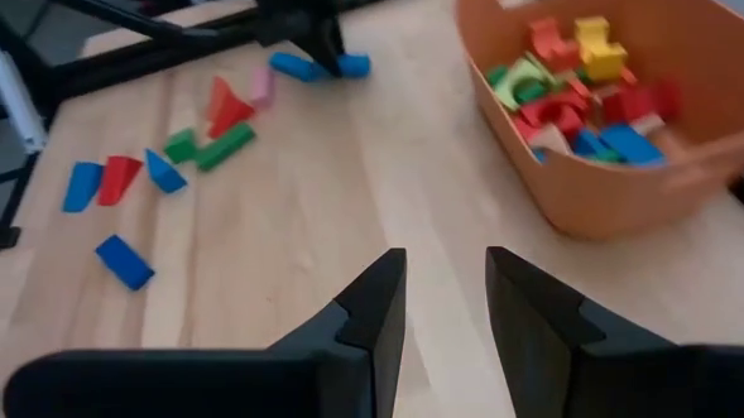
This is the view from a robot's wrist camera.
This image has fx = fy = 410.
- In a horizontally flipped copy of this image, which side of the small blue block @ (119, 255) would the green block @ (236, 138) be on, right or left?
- Left
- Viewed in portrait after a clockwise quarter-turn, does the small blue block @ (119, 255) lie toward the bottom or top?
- Top
